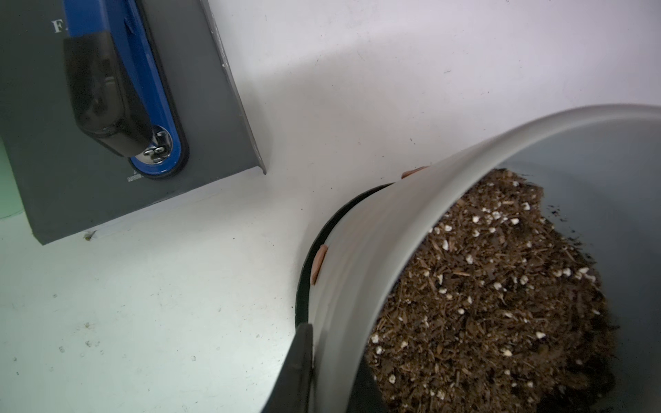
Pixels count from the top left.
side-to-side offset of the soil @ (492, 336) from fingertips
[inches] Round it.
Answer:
4 to the right
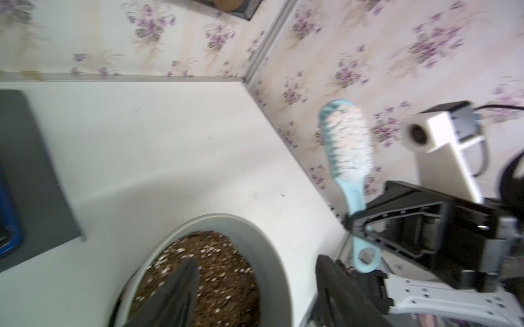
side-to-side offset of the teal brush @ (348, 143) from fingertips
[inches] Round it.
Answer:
3 to the right
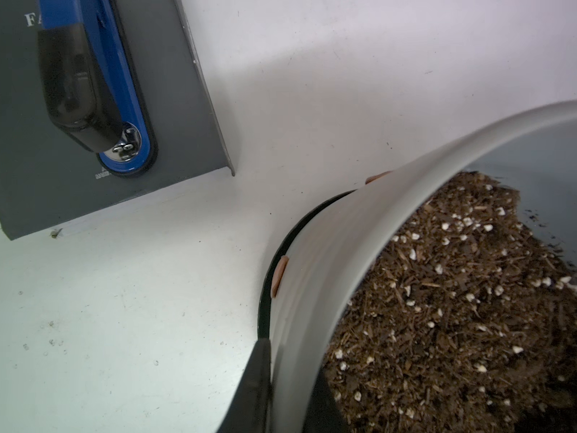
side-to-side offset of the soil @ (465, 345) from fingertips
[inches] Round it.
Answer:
4 to the right
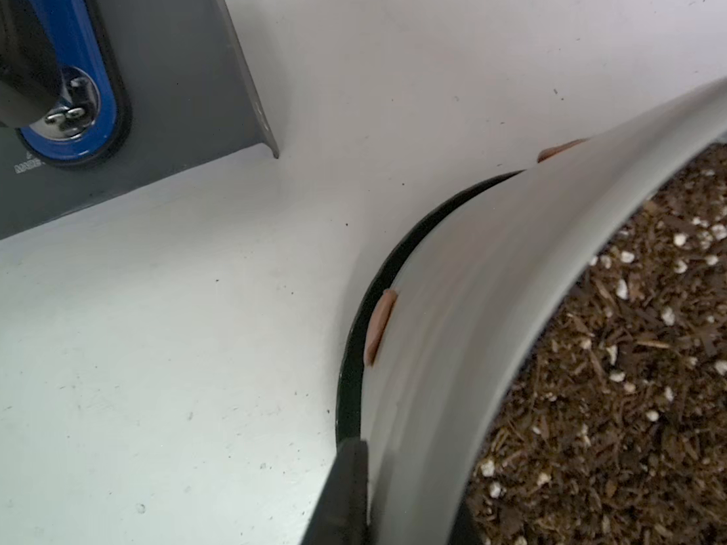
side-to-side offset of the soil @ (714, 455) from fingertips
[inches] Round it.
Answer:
4 to the right
